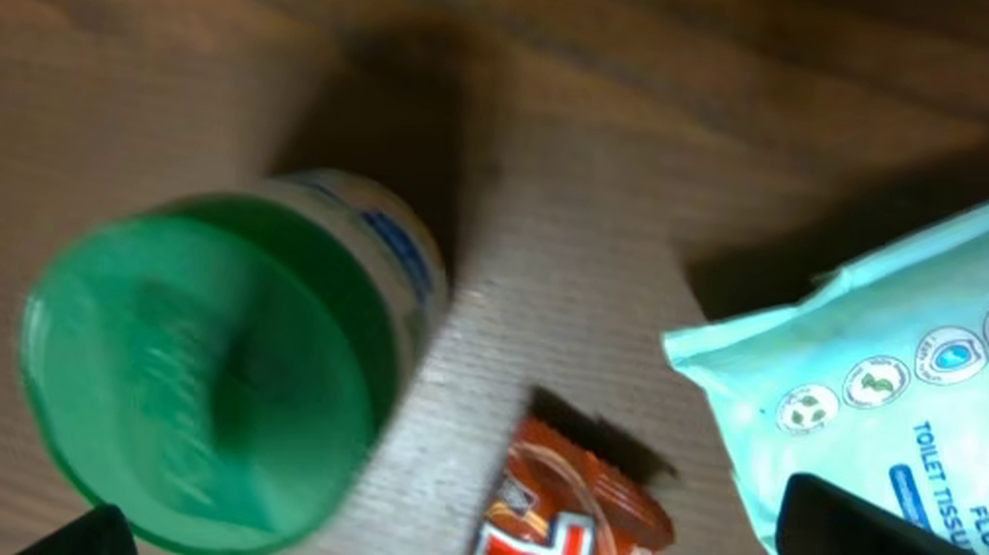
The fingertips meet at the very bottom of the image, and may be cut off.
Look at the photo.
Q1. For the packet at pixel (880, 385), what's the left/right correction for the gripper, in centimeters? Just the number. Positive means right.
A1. 10.1

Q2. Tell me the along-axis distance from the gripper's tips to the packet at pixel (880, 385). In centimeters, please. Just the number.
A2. 5.4

